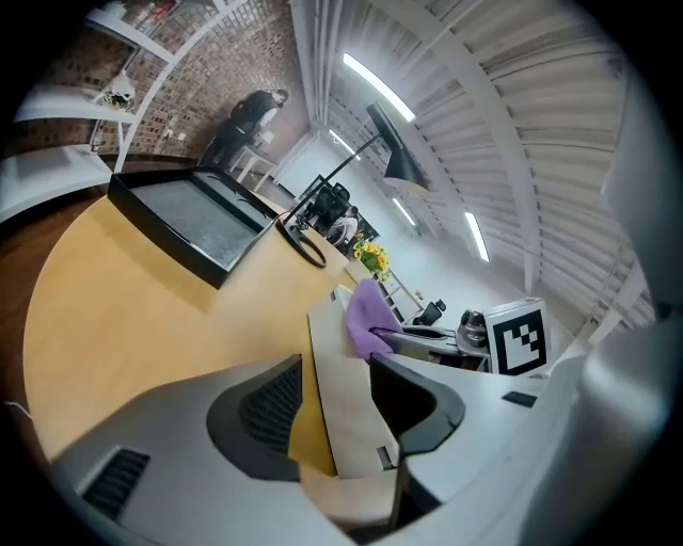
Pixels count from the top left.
1. How much distance separates the camera from point (312, 211)? Answer in metres.
2.22 m.
2. Is point (475, 205) nearer than 1 m to the camera or not? Reply YES or NO.
NO.
3. Could you work out the distance between point (412, 261) and point (247, 217)? Answer in metres.
5.30 m.
